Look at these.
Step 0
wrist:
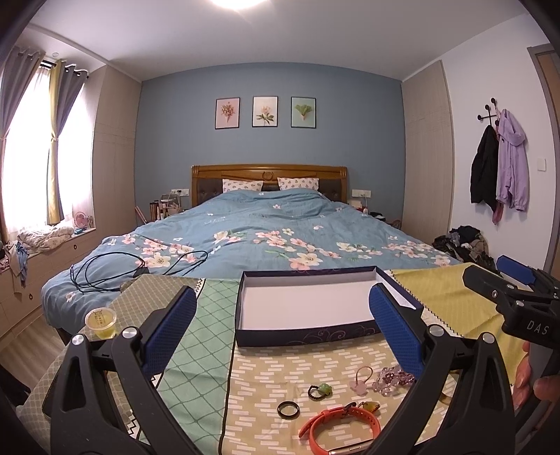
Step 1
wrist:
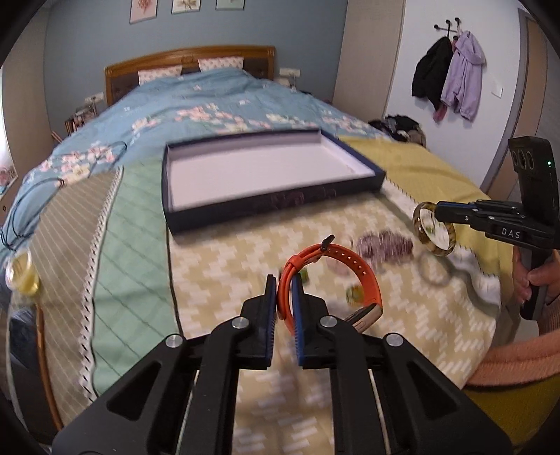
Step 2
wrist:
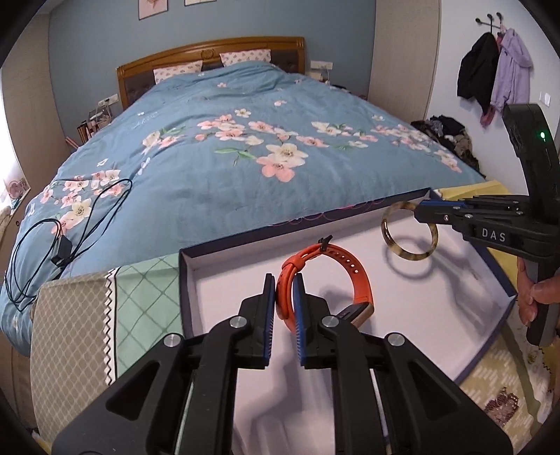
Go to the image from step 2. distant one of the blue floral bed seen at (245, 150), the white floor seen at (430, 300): blue floral bed
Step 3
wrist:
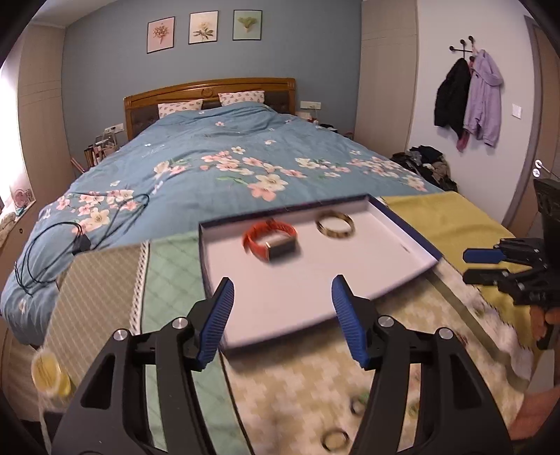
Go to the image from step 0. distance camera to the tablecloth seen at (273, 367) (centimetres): 22.1
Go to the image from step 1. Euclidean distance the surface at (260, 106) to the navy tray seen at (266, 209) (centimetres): 99.1
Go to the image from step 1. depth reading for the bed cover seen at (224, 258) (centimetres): 18.8
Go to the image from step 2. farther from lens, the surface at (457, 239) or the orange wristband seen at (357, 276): surface at (457, 239)
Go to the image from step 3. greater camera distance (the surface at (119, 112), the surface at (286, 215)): surface at (119, 112)
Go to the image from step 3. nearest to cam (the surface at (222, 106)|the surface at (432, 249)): surface at (432, 249)
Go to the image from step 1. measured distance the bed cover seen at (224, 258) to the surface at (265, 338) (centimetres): 12.9
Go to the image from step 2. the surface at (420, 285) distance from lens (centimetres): 16.9
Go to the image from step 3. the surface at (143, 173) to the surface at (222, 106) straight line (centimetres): 130.0
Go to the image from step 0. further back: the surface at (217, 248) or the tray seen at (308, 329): surface at (217, 248)
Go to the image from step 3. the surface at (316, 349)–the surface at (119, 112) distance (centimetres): 257.6
